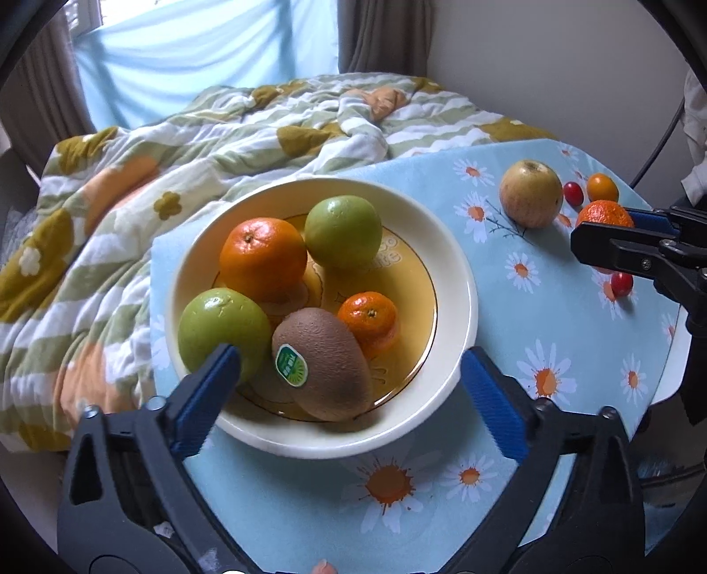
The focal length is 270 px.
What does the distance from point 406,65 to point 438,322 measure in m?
1.52

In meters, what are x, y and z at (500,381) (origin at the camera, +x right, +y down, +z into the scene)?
(0.052, 0.039, 0.080)

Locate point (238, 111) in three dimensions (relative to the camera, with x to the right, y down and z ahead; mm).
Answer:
(-387, -542, 764)

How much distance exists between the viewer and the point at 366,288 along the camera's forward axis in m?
0.19

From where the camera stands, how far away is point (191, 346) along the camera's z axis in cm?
11.5

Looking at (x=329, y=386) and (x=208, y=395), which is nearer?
(x=208, y=395)

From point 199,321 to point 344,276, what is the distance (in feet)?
0.35

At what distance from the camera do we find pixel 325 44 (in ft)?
3.49

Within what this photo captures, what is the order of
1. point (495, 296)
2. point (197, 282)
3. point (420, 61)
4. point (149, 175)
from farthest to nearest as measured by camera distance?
point (420, 61), point (149, 175), point (495, 296), point (197, 282)

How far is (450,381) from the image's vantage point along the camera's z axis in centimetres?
12.5

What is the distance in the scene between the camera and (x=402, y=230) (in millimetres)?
209

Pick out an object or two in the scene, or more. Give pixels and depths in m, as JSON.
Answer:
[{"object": "bowl", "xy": [460, 274], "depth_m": 0.167}, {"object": "kiwi", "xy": [325, 364], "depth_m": 0.122}]

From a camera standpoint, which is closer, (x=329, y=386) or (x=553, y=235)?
(x=329, y=386)

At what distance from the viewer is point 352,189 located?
0.21m

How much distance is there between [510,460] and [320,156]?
0.56 meters

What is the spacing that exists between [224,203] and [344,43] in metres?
1.12

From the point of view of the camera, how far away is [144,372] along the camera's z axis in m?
0.31

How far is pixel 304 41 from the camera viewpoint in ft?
3.30
